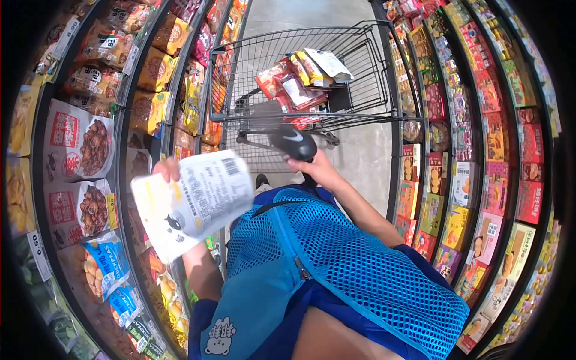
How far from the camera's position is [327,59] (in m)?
0.688

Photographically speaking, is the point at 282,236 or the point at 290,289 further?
the point at 282,236

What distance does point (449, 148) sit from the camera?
815 mm

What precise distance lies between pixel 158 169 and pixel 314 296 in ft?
1.073

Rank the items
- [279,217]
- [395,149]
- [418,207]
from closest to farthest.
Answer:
1. [279,217]
2. [418,207]
3. [395,149]

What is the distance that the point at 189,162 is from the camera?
1.032ft

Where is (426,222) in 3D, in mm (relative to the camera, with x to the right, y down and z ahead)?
(1011, 330, 1010)

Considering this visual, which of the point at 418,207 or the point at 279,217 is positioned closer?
the point at 279,217

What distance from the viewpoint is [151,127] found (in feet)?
1.671

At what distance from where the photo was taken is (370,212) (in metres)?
0.373

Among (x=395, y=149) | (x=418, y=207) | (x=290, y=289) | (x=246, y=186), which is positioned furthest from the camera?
(x=395, y=149)

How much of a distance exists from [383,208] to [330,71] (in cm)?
116.0

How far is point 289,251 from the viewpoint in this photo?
24.4 cm

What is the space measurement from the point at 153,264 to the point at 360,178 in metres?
1.493

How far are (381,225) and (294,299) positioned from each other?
0.945 ft

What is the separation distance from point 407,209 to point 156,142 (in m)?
1.626

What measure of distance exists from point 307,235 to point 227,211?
177 millimetres

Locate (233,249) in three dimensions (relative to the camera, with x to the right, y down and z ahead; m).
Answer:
(-0.110, 0.153, 0.356)

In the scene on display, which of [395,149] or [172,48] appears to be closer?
[172,48]

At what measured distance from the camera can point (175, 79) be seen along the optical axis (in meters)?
0.557

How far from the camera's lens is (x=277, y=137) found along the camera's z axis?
0.393m

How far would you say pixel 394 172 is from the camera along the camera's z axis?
139.8 centimetres

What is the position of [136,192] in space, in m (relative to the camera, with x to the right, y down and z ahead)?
(-0.267, 0.028, 0.246)
